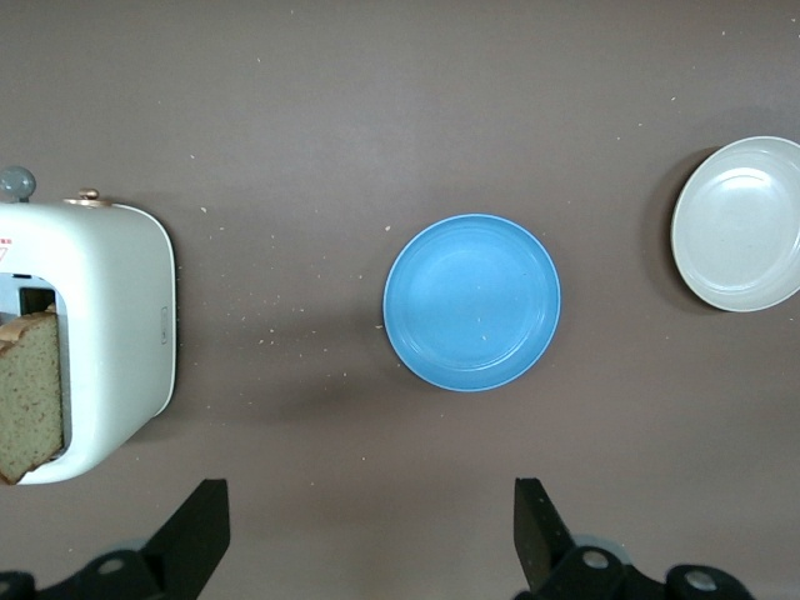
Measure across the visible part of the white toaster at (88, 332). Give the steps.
Actual span ≈ 25.2 cm
Opposite edges: (85, 193), (91, 468)
Apparent span = sqrt((91 - 85)^2 + (468 - 193)^2) = 275 px
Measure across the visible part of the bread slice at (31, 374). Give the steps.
Actual span ≈ 11.2 cm
Opposite edges: (31, 314), (31, 469)
Apparent span = 469 - 314 = 155 px
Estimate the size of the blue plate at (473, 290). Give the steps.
Actual span ≈ 19.9 cm
Opposite edges: (471, 214), (471, 390)
Apparent span = 390 - 214 = 176 px
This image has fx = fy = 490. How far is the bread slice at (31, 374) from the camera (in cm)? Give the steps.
Depth = focal length * actual span / apparent span = 490 * 11.2 / 155 = 35.4 cm
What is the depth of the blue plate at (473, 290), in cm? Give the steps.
Depth = focal length * actual span / apparent span = 490 * 19.9 / 176 = 55.4 cm
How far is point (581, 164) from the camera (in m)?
0.541
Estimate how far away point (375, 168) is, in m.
0.521
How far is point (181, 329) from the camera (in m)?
0.531
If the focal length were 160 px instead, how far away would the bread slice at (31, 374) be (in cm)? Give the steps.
Depth = focal length * actual span / apparent span = 160 * 11.2 / 155 = 11.6 cm
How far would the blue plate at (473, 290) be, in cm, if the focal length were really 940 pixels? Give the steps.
Depth = focal length * actual span / apparent span = 940 * 19.9 / 176 = 106.3 cm
